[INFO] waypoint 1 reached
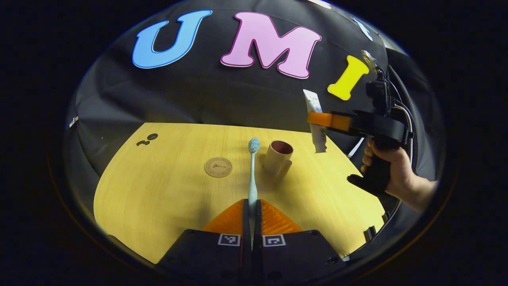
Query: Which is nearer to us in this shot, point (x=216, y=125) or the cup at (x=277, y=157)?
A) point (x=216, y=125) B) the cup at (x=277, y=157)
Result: B) the cup at (x=277, y=157)
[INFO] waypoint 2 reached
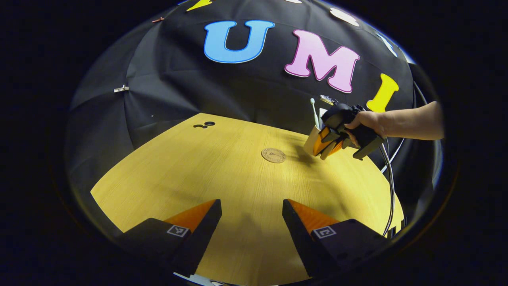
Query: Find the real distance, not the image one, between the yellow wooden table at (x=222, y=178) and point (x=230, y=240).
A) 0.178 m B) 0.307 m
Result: A) 0.178 m
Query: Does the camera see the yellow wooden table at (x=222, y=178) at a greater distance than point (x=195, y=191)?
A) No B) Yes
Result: B) Yes
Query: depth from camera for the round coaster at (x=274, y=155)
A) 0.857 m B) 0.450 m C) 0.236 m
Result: B) 0.450 m
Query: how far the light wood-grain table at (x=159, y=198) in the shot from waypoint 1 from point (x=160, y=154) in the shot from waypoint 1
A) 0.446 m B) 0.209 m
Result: B) 0.209 m
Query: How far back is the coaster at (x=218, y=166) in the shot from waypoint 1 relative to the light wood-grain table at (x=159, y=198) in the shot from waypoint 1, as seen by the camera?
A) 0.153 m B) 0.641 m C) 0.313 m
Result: A) 0.153 m
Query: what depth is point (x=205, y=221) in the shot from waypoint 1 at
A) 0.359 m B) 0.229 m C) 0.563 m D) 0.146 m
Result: B) 0.229 m
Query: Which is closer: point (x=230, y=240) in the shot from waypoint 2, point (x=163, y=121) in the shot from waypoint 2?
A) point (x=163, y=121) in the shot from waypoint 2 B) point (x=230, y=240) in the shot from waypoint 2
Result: B) point (x=230, y=240) in the shot from waypoint 2
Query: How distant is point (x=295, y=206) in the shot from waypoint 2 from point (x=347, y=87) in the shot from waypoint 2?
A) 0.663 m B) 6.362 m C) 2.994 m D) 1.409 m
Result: A) 0.663 m
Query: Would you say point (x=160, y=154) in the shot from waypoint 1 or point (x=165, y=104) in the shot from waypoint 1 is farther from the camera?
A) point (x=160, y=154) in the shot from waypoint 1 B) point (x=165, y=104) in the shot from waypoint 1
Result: B) point (x=165, y=104) in the shot from waypoint 1
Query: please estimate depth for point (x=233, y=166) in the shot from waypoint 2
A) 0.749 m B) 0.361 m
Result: B) 0.361 m
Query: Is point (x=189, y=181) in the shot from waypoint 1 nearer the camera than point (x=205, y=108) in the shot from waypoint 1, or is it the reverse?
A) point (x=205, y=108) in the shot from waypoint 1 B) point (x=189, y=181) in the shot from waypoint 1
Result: B) point (x=189, y=181) in the shot from waypoint 1
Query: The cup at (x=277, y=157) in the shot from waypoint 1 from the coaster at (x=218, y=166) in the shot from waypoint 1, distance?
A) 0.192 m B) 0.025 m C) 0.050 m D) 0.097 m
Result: A) 0.192 m
